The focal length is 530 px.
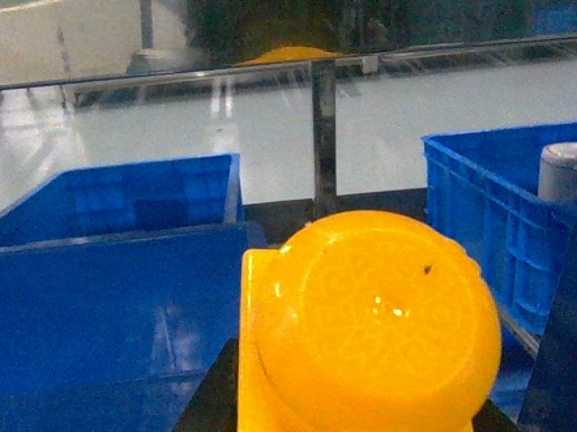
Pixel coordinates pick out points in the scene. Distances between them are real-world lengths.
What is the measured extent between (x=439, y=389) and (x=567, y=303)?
13.2 centimetres

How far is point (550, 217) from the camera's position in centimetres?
55.5

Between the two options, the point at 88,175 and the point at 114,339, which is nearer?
the point at 114,339

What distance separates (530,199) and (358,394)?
1.895ft

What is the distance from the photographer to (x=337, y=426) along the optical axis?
0.06 meters

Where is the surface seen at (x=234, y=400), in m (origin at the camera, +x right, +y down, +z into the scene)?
(-0.007, 0.025, 0.070)

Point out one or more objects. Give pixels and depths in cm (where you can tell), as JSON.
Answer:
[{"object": "orange-yellow block", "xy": [371, 349], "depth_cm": 6.1}, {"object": "white cylinder", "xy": [567, 171], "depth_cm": 79.0}, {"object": "blue bin", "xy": [46, 349]}]

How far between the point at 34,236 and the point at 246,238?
1.397ft

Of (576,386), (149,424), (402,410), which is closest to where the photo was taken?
(402,410)

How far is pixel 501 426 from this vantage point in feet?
0.22

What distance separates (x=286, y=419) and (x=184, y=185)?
0.93 metres

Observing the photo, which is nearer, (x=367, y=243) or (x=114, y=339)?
(x=367, y=243)

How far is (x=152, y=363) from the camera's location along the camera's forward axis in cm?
55.7

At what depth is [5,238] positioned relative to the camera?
704 mm

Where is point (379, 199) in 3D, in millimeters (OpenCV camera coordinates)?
(172, -32, 1009)

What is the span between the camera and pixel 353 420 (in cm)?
6.1

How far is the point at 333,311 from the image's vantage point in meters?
0.06

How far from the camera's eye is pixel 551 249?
22.22 inches
